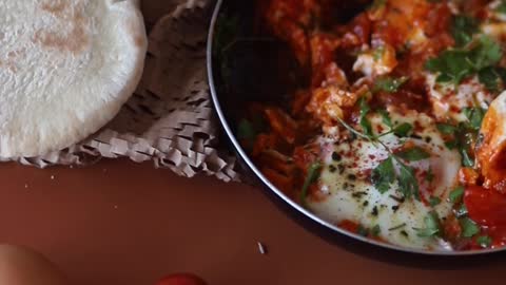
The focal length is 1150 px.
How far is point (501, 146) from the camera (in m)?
0.588
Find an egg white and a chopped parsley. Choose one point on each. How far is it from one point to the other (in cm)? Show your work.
Egg white: pixel (386, 206), depth ≈ 59.8 cm
Chopped parsley: pixel (310, 181), depth ≈ 60.9 cm
Offset across the image ≈ 4.1 cm
Depth offset = 60.9 − 59.8 = 1.1 cm
Straight-line distance = √(offset across the image² + depth offset²) = √(4.1² + 1.1²) = 4.2 cm
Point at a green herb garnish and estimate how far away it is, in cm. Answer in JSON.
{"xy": [465, 60], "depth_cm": 64.6}
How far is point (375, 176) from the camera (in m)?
0.607
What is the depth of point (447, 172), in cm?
60.7
